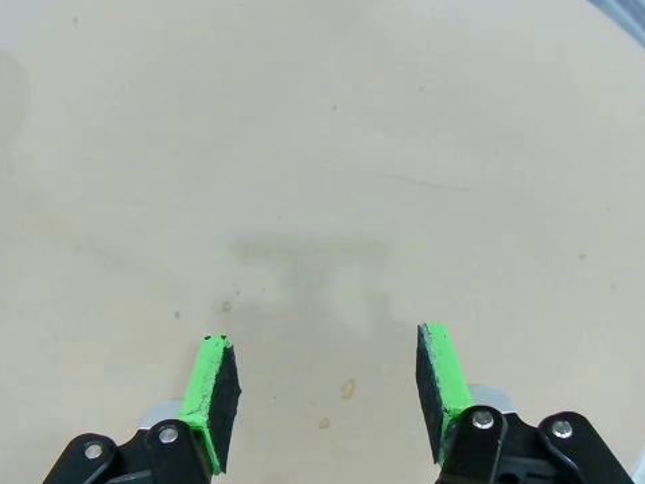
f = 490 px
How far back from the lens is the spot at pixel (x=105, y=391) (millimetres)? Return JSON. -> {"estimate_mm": 237}
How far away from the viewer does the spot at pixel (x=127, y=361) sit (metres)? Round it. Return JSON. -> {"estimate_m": 0.24}
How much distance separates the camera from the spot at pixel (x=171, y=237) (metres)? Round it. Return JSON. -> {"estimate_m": 0.25}
